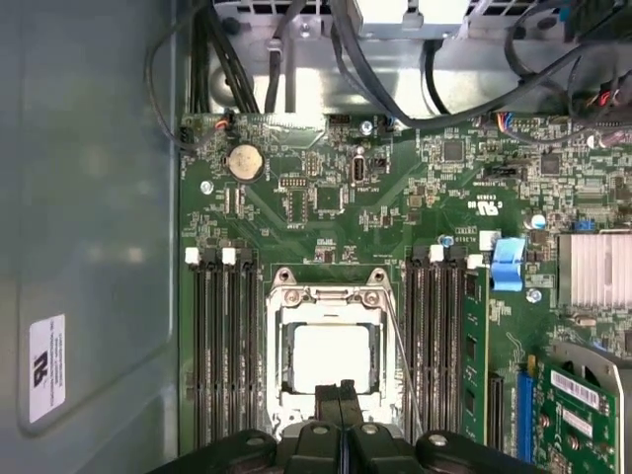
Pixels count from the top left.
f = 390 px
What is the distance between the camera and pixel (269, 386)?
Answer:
Around 9.1 in
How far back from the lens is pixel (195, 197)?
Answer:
Around 9.2 in
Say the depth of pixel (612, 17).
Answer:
Around 6.5 in
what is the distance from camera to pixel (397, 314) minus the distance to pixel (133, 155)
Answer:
Around 2.0 in
